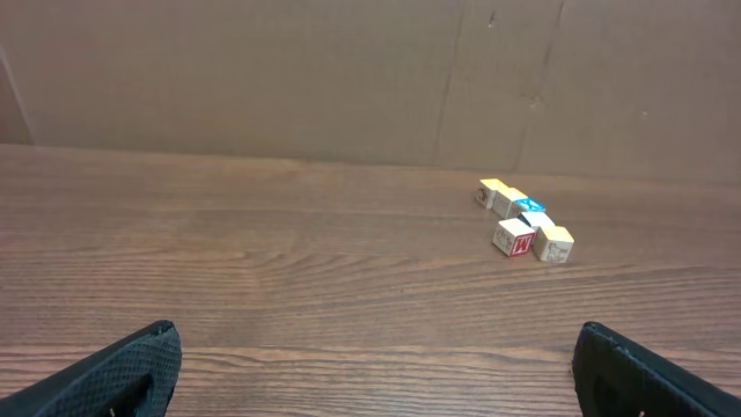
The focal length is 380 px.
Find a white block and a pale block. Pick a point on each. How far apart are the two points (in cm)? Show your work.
White block: at (554, 241), depth ≈ 41.2 cm
Pale block: at (513, 238), depth ≈ 41.8 cm
Offset across the image ≈ 4.3 cm
Depth offset = 41.8 - 41.2 = 0.6 cm
Distance = √(offset across the image² + depth offset²) = √(4.3² + 0.6²) = 4.3 cm
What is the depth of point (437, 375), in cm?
28.3
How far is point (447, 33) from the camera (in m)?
0.538
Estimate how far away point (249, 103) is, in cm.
57.7
